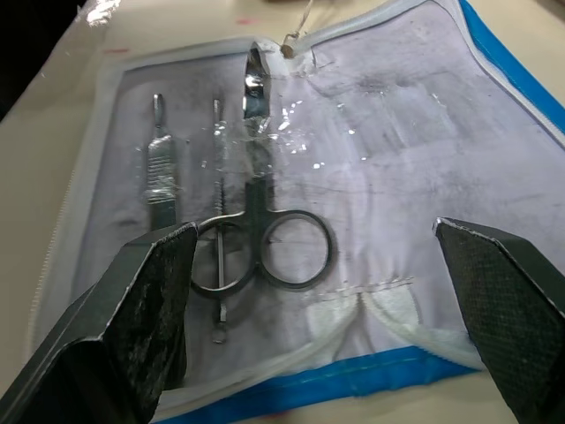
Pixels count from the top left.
Question: How far away does pixel (109,40) sit from the point where this was shot (inches)? Number only.
Answer: 8.1

Question: How far away does pixel (279,384) sit from the point where this was shot (inches)? Number only.
Answer: 3.1

Question: How far away does pixel (473,153) sit from the point where this was shot (inches)? Number only.
Answer: 4.4

Question: How far away does pixel (361,320) sit from the point where this was shot (inches)? Number only.
Answer: 3.4

Question: How far away does pixel (476,87) sit from the point where this was shot (inches)? Number only.
Answer: 5.2

Question: How far away does pixel (203,23) sit from the point where this was shot (inches)? Number only.
Answer: 8.0

